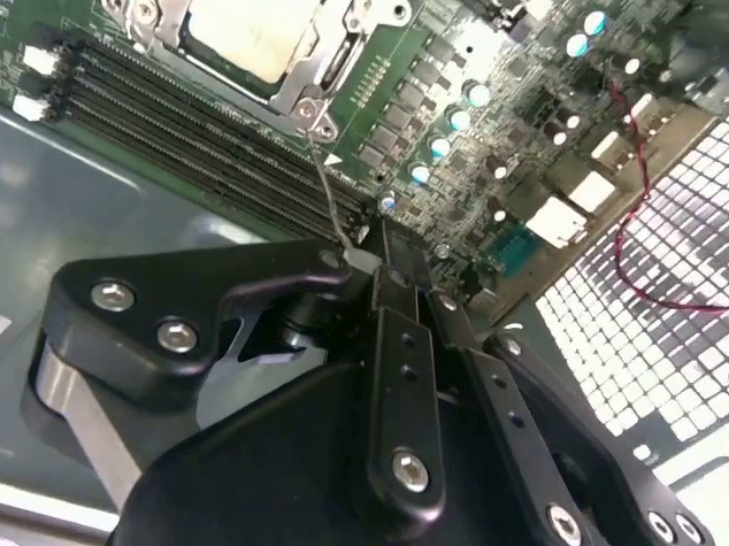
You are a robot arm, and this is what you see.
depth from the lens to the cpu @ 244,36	17.3 centimeters
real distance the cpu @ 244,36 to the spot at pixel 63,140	9.5 centimeters
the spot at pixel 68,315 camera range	6.7 centimeters
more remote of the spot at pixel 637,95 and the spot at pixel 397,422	the spot at pixel 637,95
